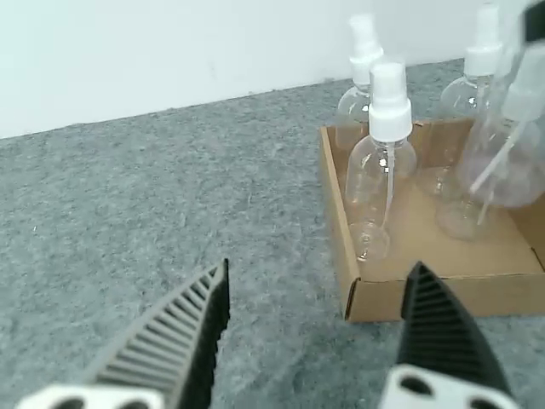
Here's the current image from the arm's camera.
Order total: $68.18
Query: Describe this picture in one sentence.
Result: A robot gripper points toward a shallow cardboard box holding clear spray bottles with white tops, on a grey felt-like surface by a white wall.
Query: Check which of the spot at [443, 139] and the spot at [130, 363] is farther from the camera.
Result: the spot at [443, 139]
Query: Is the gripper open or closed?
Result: The gripper is open.
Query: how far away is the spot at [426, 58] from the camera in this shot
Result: 23.0in
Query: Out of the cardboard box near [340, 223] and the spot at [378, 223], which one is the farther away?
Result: the spot at [378, 223]
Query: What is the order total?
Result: $68.18
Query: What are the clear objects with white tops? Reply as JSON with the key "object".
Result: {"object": "spray bottles"}
